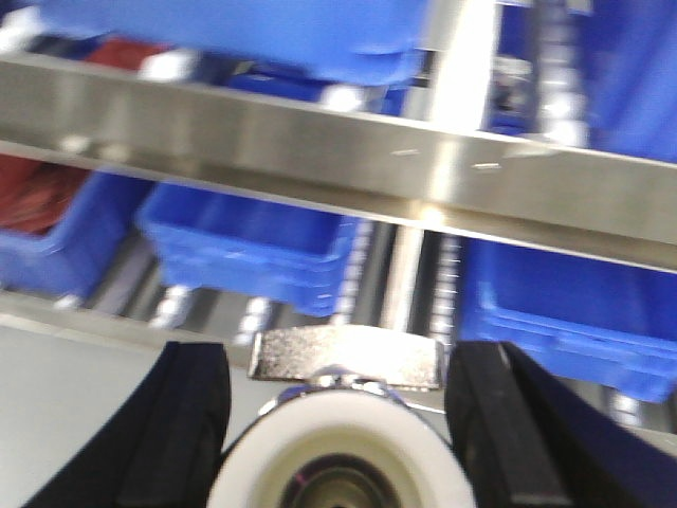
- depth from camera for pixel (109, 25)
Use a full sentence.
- The distance between the lens and pixel (109, 25) is 39.5 cm.
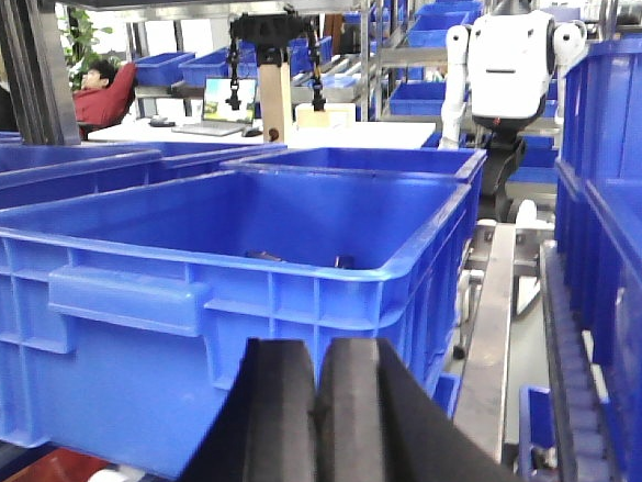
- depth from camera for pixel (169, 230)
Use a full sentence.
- The distance between the lens and pixel (169, 230) is 58.7 cm.
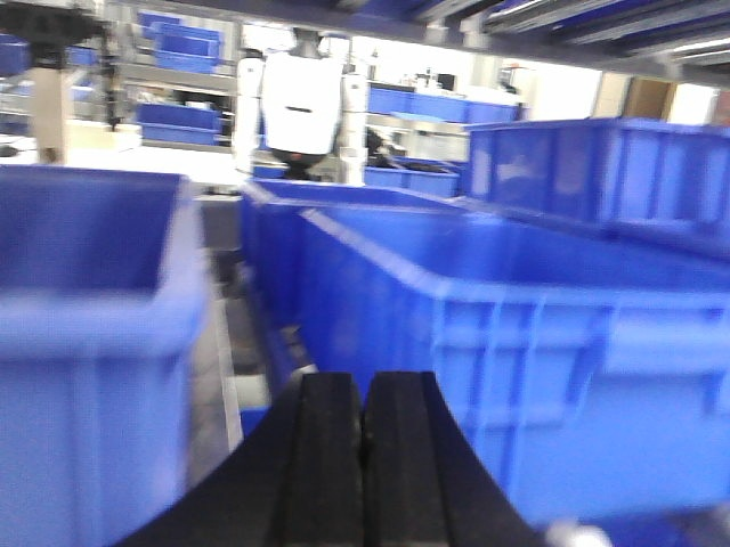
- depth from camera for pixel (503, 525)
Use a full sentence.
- The distance between the lens and pixel (503, 525) is 7.3 cm.
